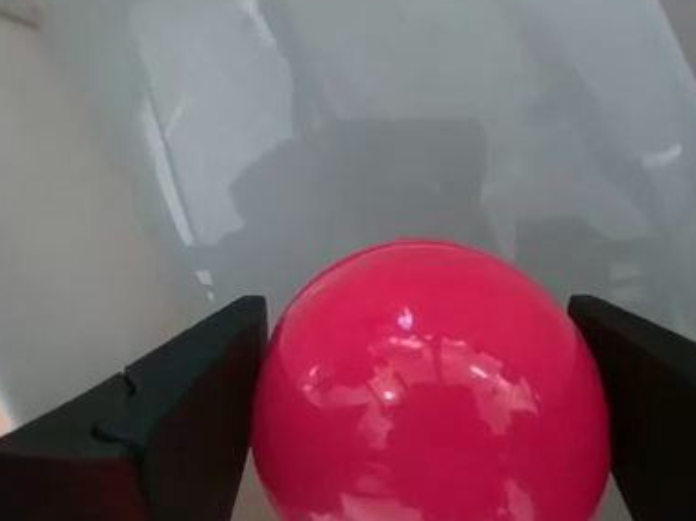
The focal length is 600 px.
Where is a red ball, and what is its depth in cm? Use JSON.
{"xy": [429, 442], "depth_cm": 7.9}
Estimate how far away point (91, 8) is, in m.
0.124
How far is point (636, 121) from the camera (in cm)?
12.3
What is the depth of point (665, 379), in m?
0.078
